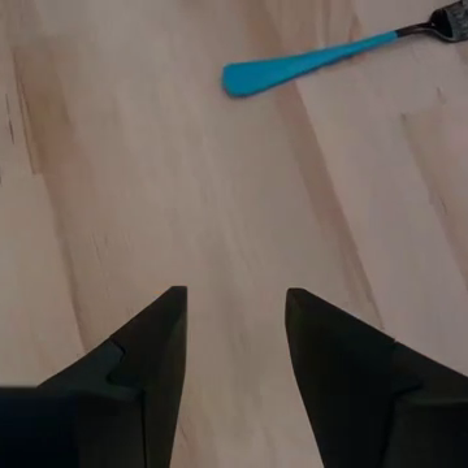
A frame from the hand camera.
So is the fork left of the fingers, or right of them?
Right.
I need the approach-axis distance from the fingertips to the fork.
0.159 meters.
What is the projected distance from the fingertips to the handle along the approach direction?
0.139 meters.
